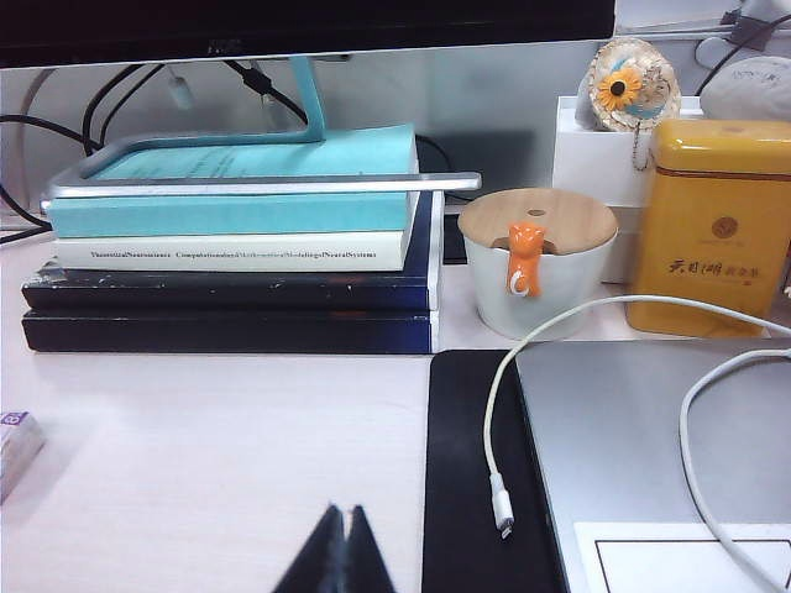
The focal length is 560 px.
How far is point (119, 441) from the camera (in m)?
0.324
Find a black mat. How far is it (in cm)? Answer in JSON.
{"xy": [476, 482], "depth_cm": 28.3}
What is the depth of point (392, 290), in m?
0.375
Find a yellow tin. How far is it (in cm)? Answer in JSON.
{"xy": [719, 222], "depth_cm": 34.6}
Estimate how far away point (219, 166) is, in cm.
44.5
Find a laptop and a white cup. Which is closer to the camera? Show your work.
Laptop: at (655, 457), depth ≈ 26.6 cm
White cup: at (537, 262), depth ≈ 33.7 cm
Comparison: 26.6 < 33.7
Answer: laptop
